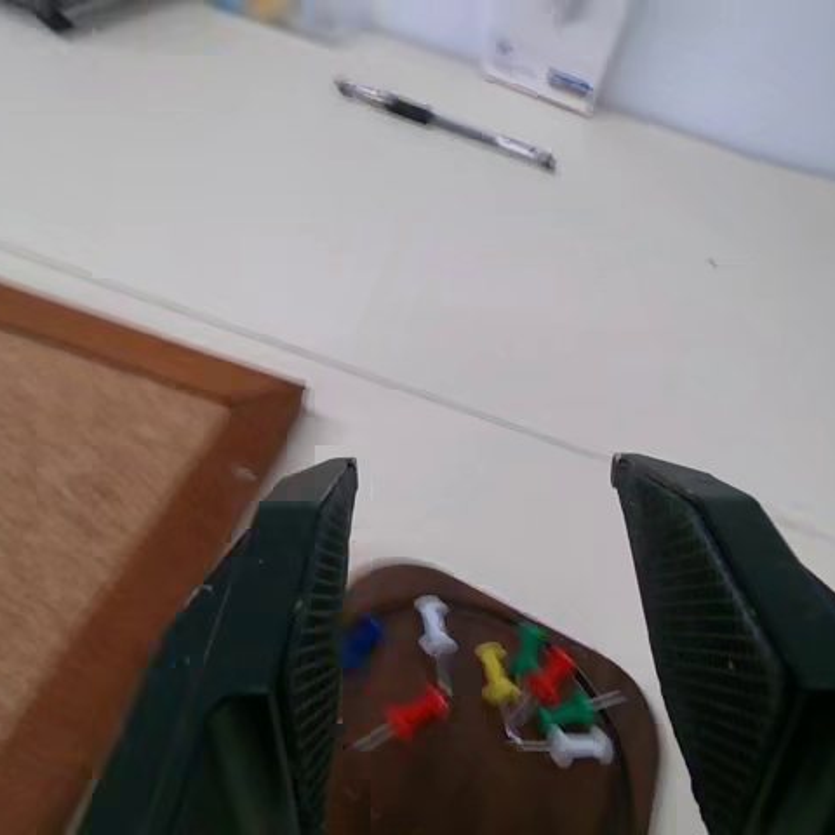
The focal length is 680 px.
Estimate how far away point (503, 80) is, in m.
0.54
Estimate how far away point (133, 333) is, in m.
0.23
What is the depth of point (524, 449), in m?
0.25
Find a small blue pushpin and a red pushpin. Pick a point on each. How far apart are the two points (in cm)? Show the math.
Small blue pushpin: pixel (366, 634), depth: about 17.5 cm
Red pushpin: pixel (404, 717), depth: about 16.3 cm
Offset across the image: about 1.9 cm
Depth offset = 17.5 - 16.3 = 1.2 cm
Straight-line distance = sqrt(offset across the image^2 + depth offset^2) = sqrt(1.9^2 + 1.2^2) = 2.2 cm
